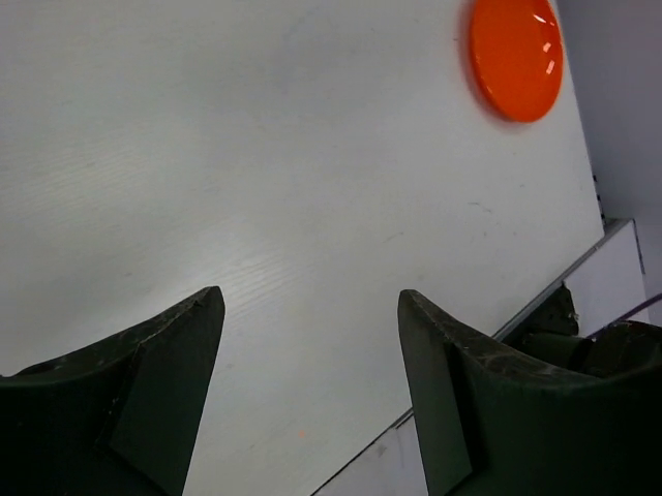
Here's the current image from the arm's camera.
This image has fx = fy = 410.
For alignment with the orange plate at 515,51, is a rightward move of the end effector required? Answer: Yes
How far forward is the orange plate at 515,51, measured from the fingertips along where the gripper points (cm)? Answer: 35.7 centimeters
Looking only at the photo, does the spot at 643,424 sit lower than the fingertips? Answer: Yes
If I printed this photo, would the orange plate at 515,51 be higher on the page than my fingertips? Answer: Yes
